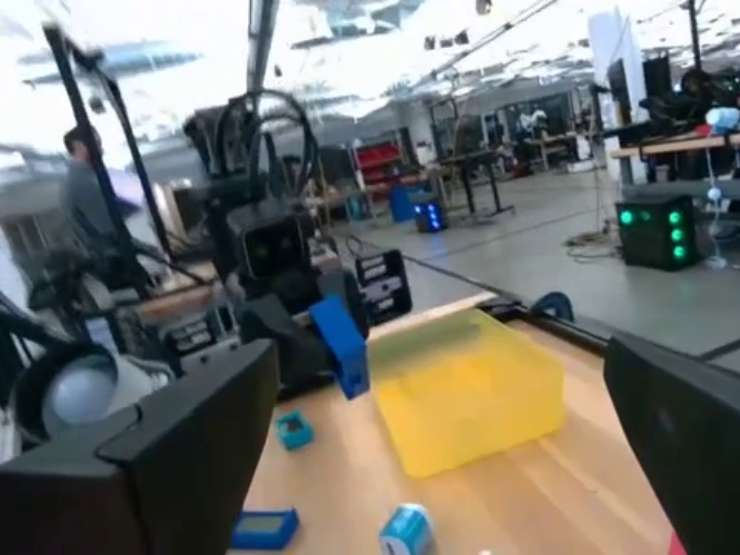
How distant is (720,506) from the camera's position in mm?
72

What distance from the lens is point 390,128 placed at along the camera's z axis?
18.436 ft

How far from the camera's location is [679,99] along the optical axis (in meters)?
3.234

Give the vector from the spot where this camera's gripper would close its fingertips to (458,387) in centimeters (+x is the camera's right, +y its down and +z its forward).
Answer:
(9.7, 12.4, 53.1)

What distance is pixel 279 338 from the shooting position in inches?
12.77

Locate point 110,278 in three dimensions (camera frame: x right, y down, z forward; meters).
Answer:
(-1.153, 0.003, 2.301)

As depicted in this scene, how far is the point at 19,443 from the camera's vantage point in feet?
1.775

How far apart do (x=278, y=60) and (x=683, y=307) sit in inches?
177.27

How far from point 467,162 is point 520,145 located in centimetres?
61.2

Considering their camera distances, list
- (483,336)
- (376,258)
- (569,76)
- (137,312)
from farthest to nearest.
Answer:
(569,76)
(137,312)
(483,336)
(376,258)

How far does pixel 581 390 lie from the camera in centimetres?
55.1

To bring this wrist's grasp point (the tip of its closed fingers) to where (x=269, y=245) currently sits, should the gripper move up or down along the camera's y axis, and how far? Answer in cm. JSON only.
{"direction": "up", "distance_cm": 4.1}

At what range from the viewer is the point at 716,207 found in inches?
119.89

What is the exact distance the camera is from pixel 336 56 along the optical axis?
534.4cm

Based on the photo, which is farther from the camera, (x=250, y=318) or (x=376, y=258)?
(x=376, y=258)

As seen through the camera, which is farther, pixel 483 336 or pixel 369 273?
pixel 483 336

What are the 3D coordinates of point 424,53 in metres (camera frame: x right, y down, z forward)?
(0.595, -2.422, 5.358)

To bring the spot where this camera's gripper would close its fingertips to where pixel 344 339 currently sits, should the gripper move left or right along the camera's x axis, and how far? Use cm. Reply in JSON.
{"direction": "left", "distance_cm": 3.1}

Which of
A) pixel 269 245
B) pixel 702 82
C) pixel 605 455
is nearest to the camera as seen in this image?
pixel 269 245

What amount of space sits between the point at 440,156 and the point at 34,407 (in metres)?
5.502

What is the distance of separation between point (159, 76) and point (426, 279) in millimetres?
2972

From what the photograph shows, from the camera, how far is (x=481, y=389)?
2.025ft

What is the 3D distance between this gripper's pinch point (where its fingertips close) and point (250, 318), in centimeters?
24.5

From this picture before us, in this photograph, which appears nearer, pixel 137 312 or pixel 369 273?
pixel 369 273

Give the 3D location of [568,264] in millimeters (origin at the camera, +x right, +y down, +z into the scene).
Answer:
(1574, -105, 3884)

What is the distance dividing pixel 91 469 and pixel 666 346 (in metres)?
2.657

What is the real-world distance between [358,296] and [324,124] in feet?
17.971
